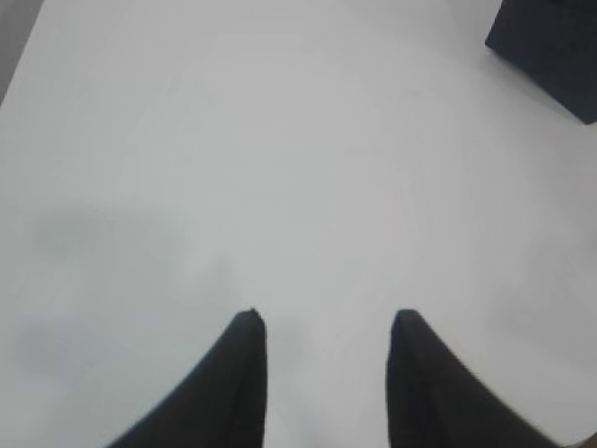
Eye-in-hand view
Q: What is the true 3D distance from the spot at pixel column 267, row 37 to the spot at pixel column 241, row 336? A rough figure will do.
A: ~494 millimeters
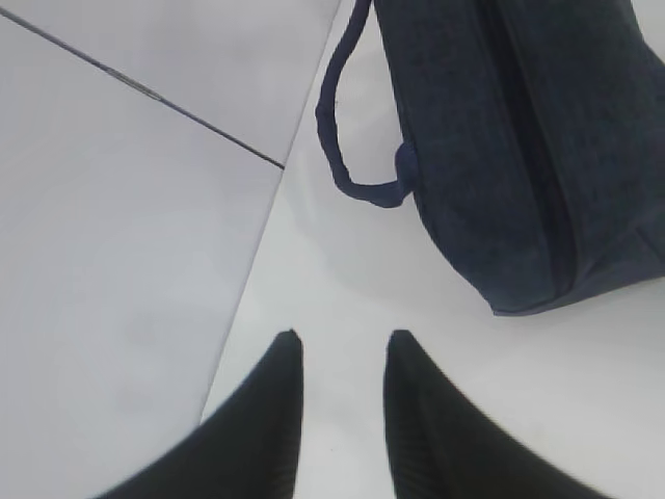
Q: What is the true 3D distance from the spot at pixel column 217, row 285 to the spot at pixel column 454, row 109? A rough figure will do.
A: ~350 millimeters
